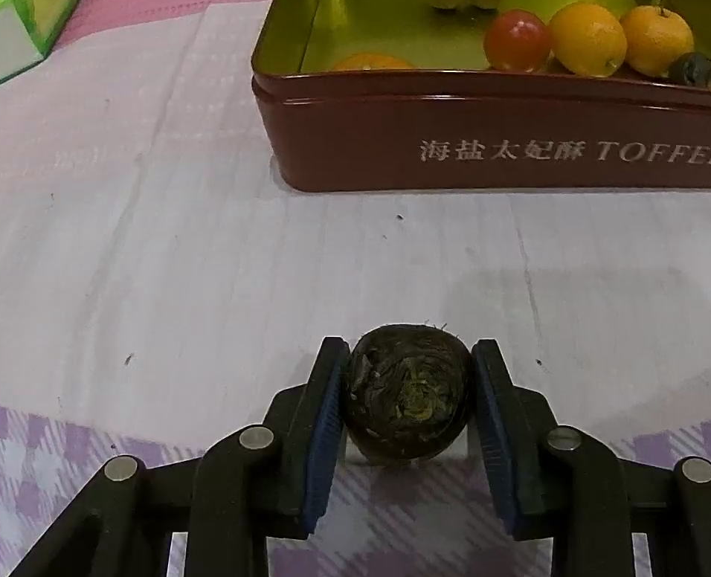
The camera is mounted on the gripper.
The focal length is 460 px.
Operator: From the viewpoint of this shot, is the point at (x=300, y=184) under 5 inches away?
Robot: nope
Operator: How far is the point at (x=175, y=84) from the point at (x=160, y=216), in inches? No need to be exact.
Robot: 3
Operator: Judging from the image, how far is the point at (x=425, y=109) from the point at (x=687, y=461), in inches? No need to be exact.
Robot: 4
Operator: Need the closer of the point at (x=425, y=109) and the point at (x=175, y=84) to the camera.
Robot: point at (x=425, y=109)
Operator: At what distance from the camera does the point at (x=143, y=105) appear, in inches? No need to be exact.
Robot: 8
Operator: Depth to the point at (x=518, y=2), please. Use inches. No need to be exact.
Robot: 8
